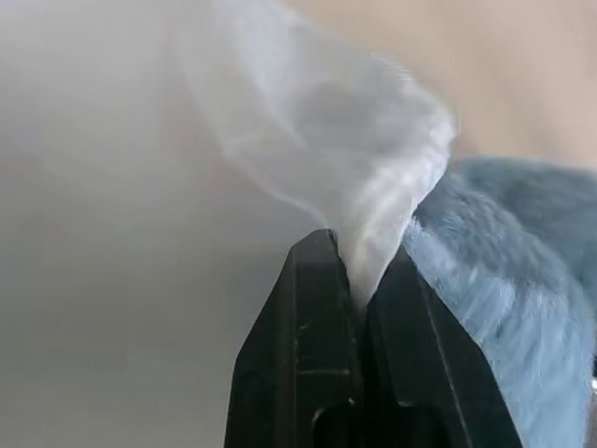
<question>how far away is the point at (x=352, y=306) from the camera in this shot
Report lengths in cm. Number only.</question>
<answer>6.9</answer>
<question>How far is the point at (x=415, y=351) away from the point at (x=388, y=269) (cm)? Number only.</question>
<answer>1.4</answer>
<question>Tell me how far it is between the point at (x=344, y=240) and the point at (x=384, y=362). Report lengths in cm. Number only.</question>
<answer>2.2</answer>
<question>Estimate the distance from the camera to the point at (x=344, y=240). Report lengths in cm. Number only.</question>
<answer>7.8</answer>
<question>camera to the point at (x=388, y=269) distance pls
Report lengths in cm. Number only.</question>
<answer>7.3</answer>
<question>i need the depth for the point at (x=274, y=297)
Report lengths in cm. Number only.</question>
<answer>7.0</answer>
